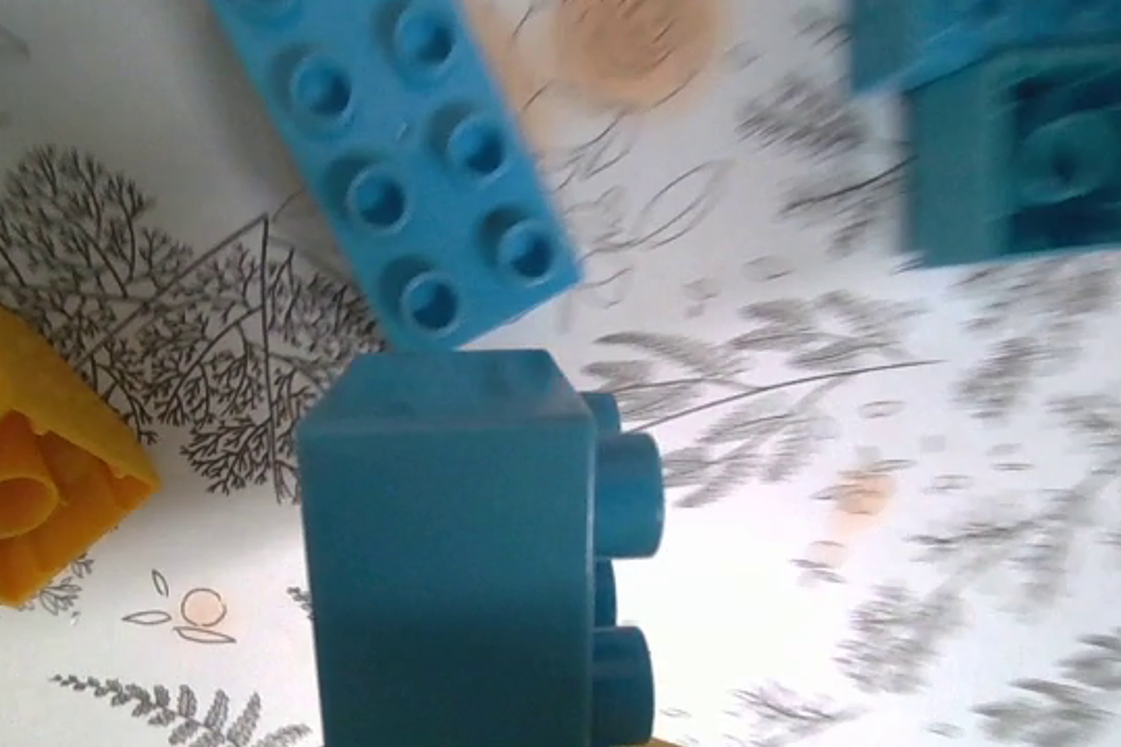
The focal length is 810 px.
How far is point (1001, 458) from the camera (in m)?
0.17
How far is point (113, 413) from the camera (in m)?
0.13
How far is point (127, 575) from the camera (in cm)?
14.0
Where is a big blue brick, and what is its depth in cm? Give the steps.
Position in the image: (1020, 138)
Endpoints: (1016, 51), (1026, 255)
Size in the image = sqrt((1026 - 1016)^2 + (255 - 51)^2) = 204 px
Real size ≈ 3.2 cm
Distance from the camera = focal length * real size / size in the image = 810 * 3.2 / 204 = 12.7 cm
